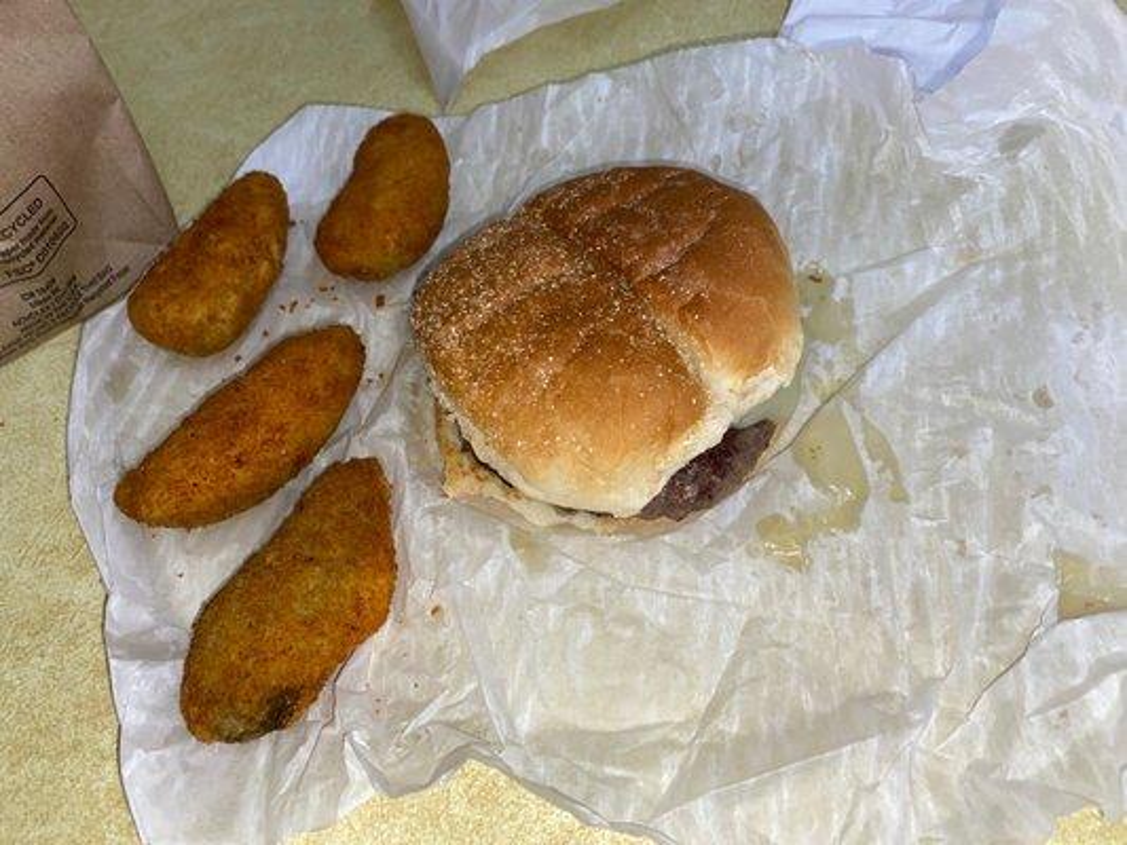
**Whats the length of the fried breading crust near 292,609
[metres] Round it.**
about 0.09 m

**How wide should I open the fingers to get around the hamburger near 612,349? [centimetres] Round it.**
about 11 cm

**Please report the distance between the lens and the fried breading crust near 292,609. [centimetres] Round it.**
about 51 cm

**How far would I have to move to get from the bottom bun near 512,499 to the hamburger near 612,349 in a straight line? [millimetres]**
about 61 mm

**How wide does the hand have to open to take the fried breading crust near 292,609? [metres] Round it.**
about 0.04 m

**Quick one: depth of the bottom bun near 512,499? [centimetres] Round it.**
about 52 cm

